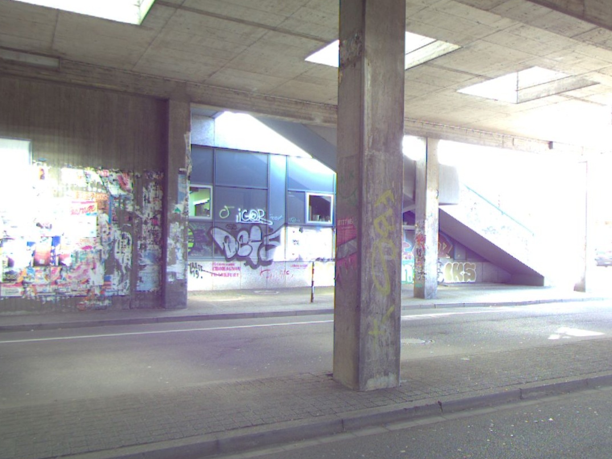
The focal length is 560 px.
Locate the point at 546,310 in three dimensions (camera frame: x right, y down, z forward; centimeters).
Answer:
(557, 179, 1245)

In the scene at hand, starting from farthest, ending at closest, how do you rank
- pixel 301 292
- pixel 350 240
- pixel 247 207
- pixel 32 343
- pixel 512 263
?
pixel 512 263, pixel 247 207, pixel 301 292, pixel 32 343, pixel 350 240

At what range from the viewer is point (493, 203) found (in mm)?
19374

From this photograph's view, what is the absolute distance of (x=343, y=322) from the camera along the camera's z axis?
5336 mm

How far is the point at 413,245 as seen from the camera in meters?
16.0

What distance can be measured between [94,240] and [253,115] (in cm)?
573

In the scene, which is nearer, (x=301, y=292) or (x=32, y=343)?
(x=32, y=343)

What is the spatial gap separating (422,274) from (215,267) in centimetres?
607

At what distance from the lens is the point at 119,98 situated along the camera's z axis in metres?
12.4

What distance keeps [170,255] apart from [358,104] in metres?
8.32

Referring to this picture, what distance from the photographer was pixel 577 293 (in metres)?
17.1

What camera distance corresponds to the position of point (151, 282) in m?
12.6

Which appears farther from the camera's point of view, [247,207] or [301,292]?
[247,207]

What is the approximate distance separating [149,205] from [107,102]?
221cm

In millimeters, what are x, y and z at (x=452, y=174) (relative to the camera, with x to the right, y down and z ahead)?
(4514, -1630, 16902)

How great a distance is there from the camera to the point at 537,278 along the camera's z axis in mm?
20451

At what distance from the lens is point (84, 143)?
12.1 metres

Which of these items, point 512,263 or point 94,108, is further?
point 512,263

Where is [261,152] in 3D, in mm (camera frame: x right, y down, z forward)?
(-1312, -2266, 17474)

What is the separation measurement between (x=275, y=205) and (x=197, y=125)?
10.6ft

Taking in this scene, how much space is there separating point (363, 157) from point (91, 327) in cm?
678

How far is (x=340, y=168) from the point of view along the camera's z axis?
5414mm

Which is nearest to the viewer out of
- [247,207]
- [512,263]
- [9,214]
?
[9,214]
